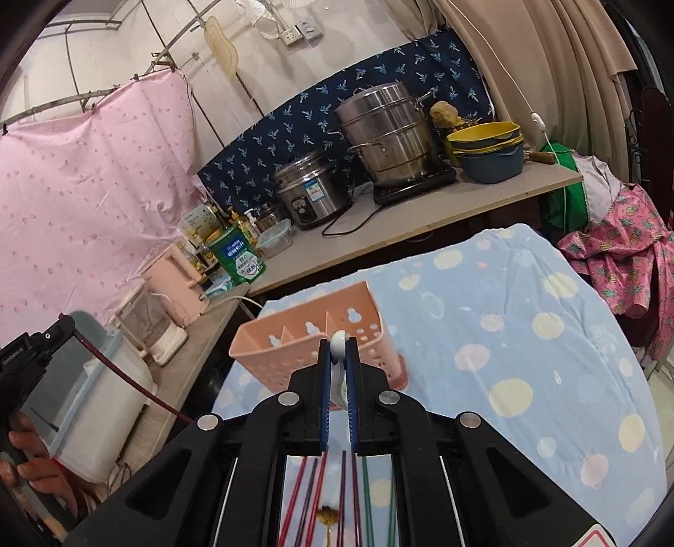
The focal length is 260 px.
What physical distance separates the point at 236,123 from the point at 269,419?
4.680 feet

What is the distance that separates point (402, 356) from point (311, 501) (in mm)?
237

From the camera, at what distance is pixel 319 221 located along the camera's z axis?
37.17 inches

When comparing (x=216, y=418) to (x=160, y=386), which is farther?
(x=160, y=386)

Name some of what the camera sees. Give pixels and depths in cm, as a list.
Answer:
- white spoon (338, 342): 11.6 cm
- blue cloth (527, 320): 29.1 cm
- pink holder (312, 337): 25.3 cm

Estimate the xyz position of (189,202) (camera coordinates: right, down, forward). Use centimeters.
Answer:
(-76.0, -41.1, 112.8)

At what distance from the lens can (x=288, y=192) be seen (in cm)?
90.3

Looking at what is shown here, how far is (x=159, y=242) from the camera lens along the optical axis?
0.898 m

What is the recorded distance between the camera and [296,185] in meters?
0.878

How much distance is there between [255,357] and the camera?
0.279 metres

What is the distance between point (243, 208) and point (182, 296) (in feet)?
2.369

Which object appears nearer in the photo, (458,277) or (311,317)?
(311,317)

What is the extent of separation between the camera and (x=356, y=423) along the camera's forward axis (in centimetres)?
6.9

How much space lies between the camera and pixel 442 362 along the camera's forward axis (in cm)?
31.7

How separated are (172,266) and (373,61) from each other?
1.084 meters

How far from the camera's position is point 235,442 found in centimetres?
6.1

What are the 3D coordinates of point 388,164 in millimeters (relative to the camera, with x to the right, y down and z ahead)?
(148, -357, 720)

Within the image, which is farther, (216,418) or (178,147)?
(178,147)
